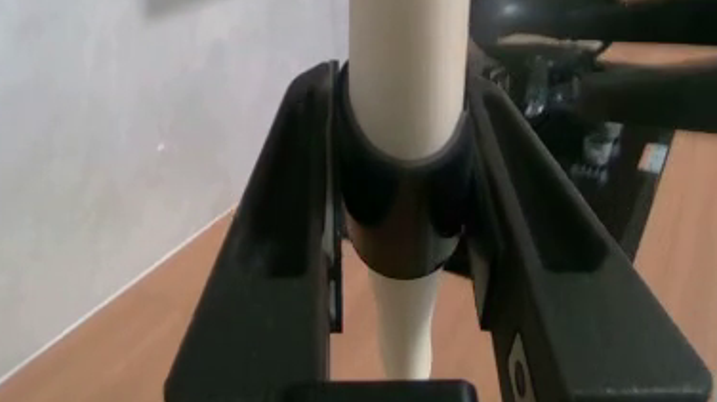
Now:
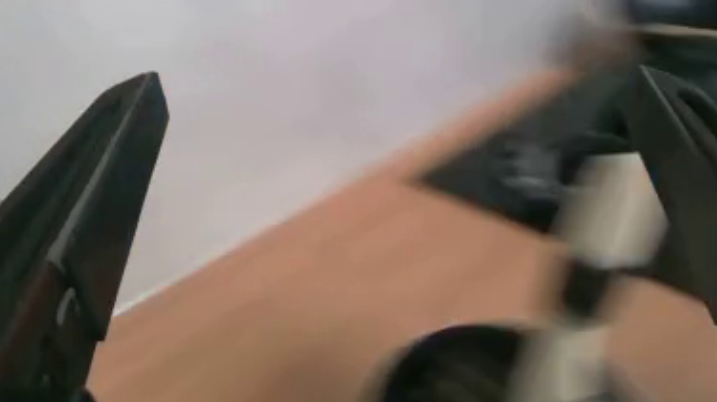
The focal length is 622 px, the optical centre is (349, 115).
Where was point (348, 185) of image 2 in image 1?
[209, 232]
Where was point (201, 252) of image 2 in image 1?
[39, 338]
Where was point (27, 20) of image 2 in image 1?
out of view
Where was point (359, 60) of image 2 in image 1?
[210, 93]
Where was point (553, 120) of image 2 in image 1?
hidden
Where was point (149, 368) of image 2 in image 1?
out of view
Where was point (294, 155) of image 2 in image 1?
[145, 207]
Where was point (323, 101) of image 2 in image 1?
[173, 143]
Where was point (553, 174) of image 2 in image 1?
hidden
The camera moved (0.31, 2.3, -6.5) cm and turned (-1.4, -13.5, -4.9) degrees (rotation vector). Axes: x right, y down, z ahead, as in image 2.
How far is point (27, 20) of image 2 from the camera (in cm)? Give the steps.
Match in image 1: out of view, so can't triangulate
Depth ≈ 55.8 cm
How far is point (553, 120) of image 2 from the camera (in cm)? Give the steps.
Match in image 1: hidden, so can't triangulate
Depth ≈ 106.3 cm
